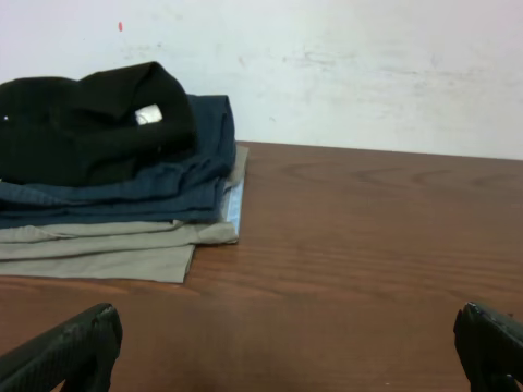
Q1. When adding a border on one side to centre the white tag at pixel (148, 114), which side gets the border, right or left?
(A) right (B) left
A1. B

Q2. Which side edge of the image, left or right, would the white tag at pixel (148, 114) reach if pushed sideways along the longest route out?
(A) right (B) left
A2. A

